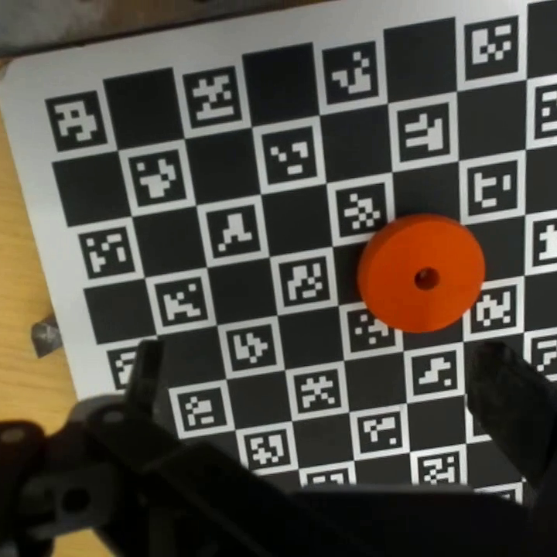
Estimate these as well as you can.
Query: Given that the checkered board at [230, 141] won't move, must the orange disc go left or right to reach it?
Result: left
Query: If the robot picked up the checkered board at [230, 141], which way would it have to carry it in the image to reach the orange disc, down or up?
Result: down
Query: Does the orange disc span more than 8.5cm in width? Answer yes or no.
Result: no
